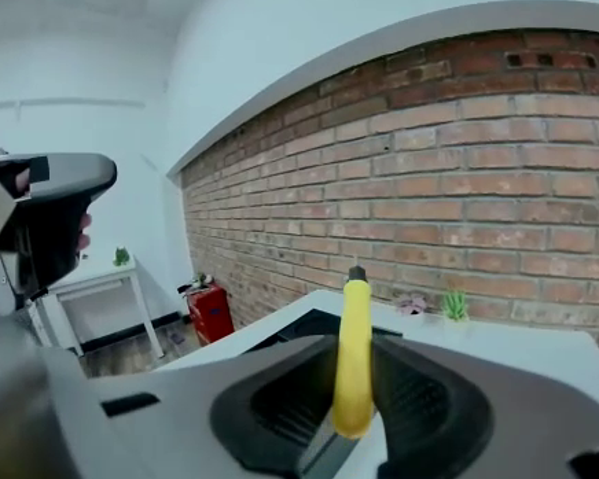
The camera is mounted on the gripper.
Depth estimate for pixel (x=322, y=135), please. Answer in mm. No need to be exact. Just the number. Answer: 602
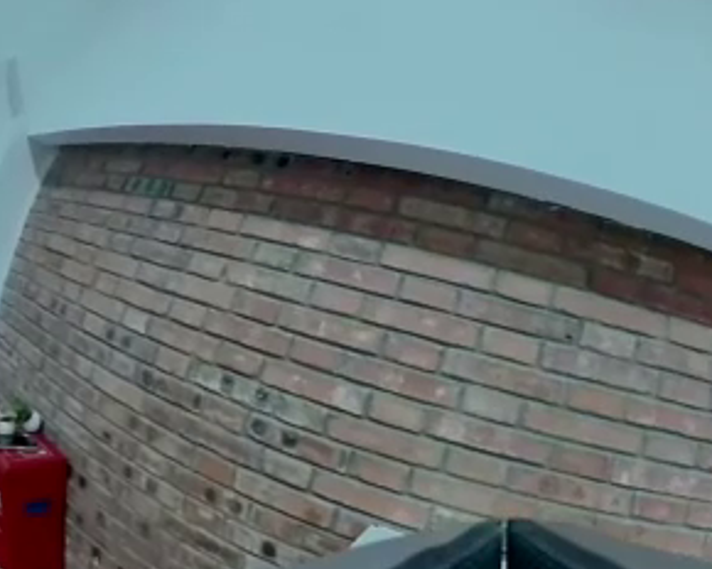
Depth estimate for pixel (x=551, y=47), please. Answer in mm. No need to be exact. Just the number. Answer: 627
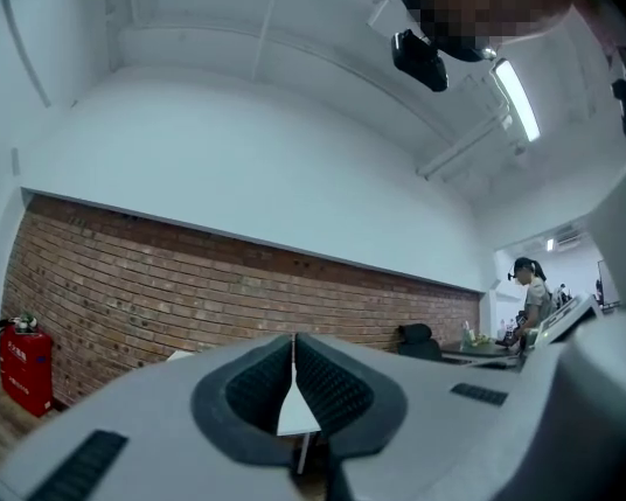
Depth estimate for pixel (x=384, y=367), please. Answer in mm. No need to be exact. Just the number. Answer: 68
